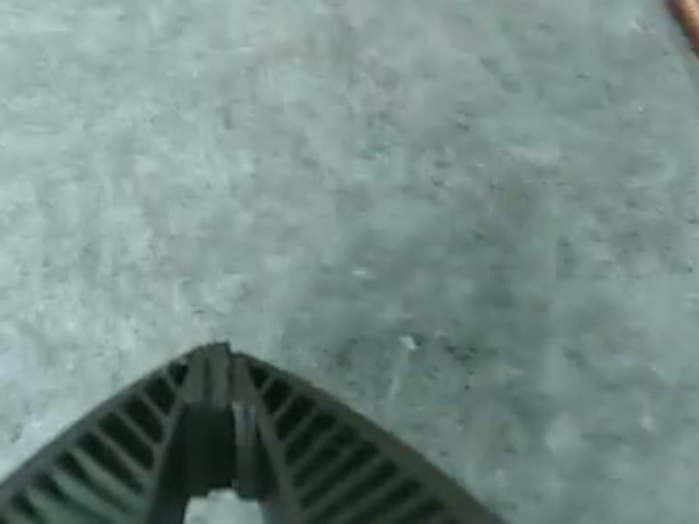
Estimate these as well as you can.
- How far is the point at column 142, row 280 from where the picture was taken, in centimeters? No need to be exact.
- 21 centimeters
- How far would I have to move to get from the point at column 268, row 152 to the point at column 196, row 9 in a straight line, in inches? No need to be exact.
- 2 inches
